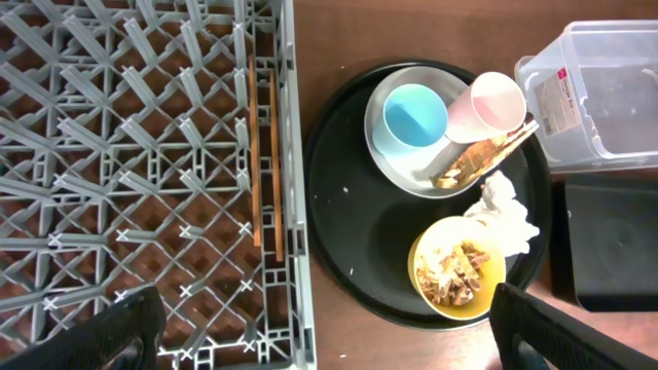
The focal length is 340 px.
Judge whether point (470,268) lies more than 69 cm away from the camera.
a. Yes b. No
b.

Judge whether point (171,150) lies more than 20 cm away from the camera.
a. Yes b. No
a.

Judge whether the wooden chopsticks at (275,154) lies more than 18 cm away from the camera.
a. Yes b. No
a.

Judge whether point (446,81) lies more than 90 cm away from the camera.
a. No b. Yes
a.

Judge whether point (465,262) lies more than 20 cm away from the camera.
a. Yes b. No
a.

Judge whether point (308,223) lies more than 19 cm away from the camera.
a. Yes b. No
a.

